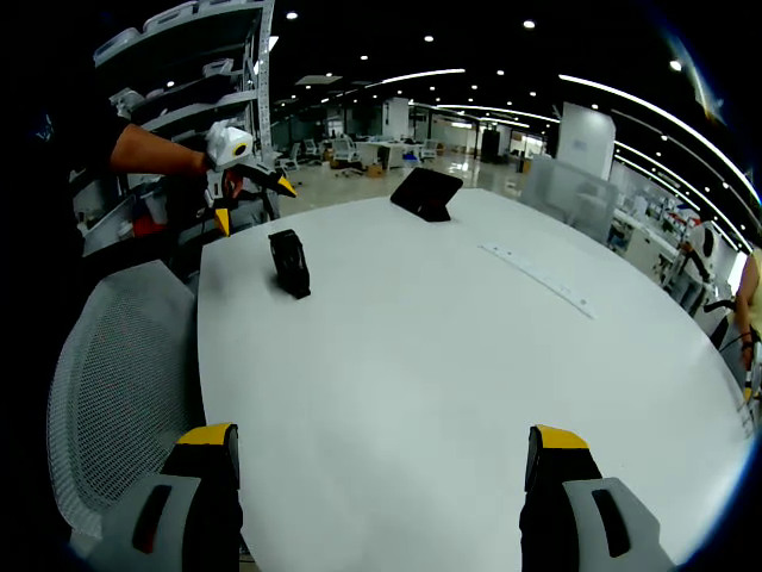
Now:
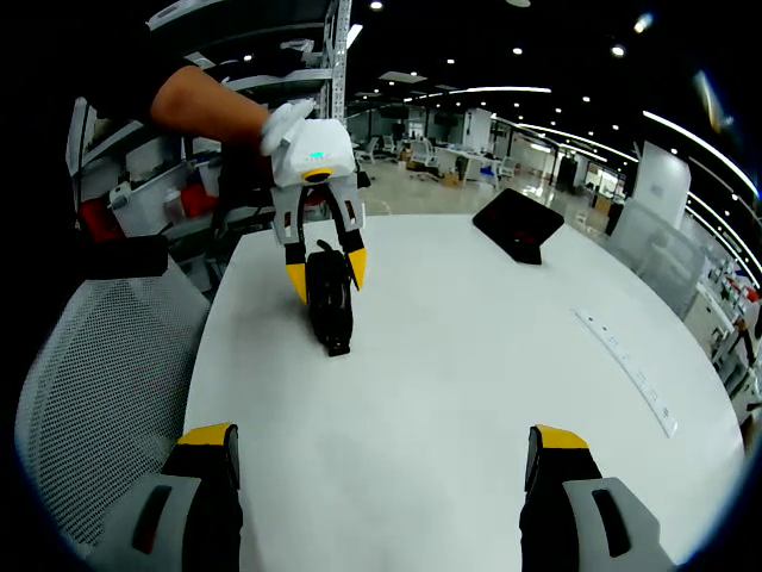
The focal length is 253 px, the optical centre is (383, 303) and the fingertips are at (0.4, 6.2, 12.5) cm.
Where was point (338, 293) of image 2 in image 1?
[296, 253]
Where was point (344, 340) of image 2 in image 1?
[306, 288]
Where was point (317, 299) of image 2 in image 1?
[282, 260]
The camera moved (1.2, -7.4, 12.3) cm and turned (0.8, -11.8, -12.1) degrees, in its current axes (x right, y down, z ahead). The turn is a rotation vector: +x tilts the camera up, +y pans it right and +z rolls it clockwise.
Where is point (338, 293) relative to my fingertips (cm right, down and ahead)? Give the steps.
Same point in image 1: (296, 253)
Lens distortion: too large to triangulate
Depth by eye ≈ 25.7 cm
Right of the camera = (x - centre x) · depth / focal length = (338 - 383) · 25.7 / 253 = -4.6 cm
Down from the camera = (y - centre y) · depth / focal length = (293 - 303) · 25.7 / 253 = -1.0 cm
From the fingertips = (right, down, depth) - fingertips = (-4.6, -1.0, 25.7) - (0.4, 6.2, 12.5) = (-5.0, -7.2, 13.2) cm
Would the fingertips close on that exact spot? no
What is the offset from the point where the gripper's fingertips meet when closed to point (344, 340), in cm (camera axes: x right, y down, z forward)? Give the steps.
Same point in image 1: (306, 288)
Lens distortion: small
Without the rotation = (306, 288) rotated by (-0.8, 11.8, 12.1) degrees = (364, 282)
Shift in y = 282 - 340 = -58 px
Pixels from centre = 282 - 303 = -21 px
Depth = (focal length · move down - pixels from centre · move ahead) / shift = (253 · (-7.4) - (-21) · 12.3) / (-58) = (-1872.2 - (-258.3)) / (-58) = -1613.9 / (-58) = 27.8 cm
Right of the camera = (x - centre x) · depth / focal length = (344 - 383) · 27.8 / 253 = -4.3 cm
Down from the camera = (y - centre y) · depth / focal length = (340 - 303) · 27.8 / 253 = 4.1 cm
From the fingertips = (right, down, depth) - fingertips = (-4.3, 4.1, 27.8) - (0.4, 6.2, 12.5) = (-4.7, -2.1, 15.3) cm
Would the fingertips close on that exact spot? no
